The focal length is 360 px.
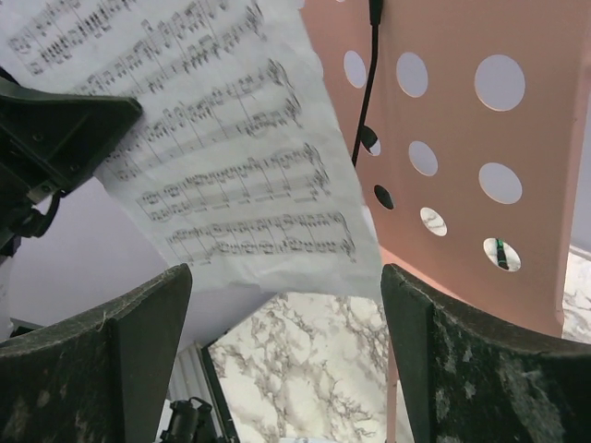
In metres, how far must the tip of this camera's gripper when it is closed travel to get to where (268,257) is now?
0.133

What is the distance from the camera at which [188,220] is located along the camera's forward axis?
282 millimetres

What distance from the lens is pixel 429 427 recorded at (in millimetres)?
92

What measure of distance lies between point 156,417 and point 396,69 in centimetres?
16.9

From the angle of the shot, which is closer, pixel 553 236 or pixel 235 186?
pixel 553 236

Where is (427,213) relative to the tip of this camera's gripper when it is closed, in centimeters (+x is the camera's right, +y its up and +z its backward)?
(8.1, 2.6, -6.1)

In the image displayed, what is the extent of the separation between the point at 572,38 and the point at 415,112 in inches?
2.88

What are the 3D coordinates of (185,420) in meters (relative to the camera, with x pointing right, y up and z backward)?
(-0.195, -0.338, -0.617)

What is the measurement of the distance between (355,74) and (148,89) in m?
0.130

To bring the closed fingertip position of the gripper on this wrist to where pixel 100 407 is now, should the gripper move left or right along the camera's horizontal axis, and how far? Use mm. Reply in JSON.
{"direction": "left", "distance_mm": 39}

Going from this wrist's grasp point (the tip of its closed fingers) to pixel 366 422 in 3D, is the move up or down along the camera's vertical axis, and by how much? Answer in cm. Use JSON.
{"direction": "down", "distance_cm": 31.7}

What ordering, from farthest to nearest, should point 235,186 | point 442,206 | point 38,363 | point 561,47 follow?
point 235,186
point 442,206
point 561,47
point 38,363

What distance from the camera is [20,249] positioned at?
675mm

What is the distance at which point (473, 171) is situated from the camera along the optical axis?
16.0cm

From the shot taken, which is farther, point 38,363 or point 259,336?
point 259,336

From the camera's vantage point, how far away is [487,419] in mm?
65

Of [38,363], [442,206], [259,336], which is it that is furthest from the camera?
[259,336]

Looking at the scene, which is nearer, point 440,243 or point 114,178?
point 440,243

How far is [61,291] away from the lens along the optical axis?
73.9 centimetres

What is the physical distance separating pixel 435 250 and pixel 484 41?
13.0cm

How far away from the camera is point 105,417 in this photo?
0.083 meters

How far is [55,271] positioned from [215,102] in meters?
0.678

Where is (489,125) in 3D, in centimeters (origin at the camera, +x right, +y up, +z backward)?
(7.5, 3.9, -14.0)

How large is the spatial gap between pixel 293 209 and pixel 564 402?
215 mm

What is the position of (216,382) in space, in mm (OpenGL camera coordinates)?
(-185, -358, -813)

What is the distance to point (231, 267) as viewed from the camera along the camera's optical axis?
0.295 meters

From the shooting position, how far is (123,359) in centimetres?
9.1
